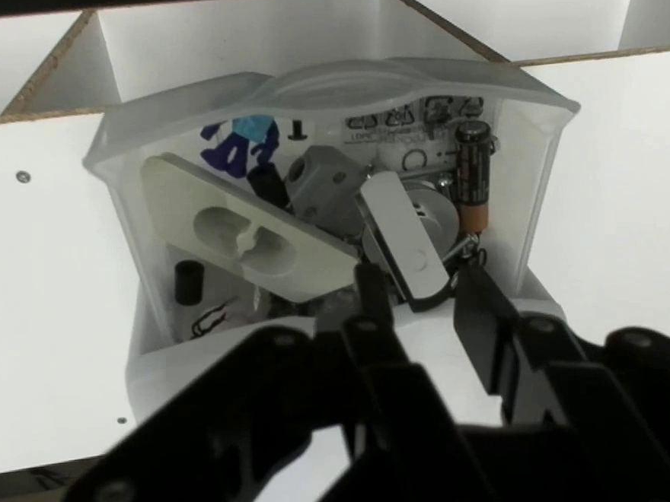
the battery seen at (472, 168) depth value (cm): 22.6
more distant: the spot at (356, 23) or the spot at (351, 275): spot at (356, 23)
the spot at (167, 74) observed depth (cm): 59.5
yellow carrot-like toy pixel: Yellow carrot-like toy not found
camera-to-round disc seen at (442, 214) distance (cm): 24.1
